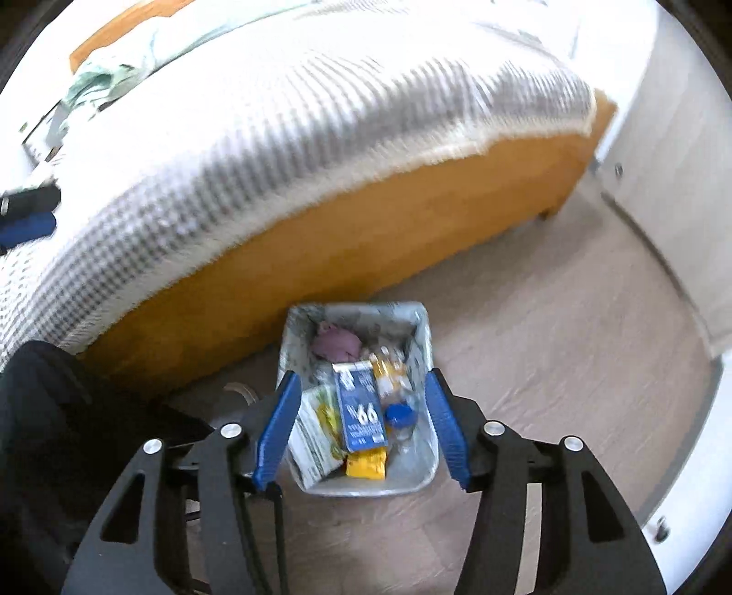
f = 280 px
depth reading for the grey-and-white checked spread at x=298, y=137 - 206 millimeters
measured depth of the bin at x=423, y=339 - 394 millimeters
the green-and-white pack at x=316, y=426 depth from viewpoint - 385 millimeters
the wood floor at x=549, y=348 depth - 534 millimeters
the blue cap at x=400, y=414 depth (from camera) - 427 millimeters
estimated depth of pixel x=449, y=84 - 220 millimeters
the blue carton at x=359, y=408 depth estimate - 398 millimeters
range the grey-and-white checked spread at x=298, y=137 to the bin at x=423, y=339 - 304 millimeters
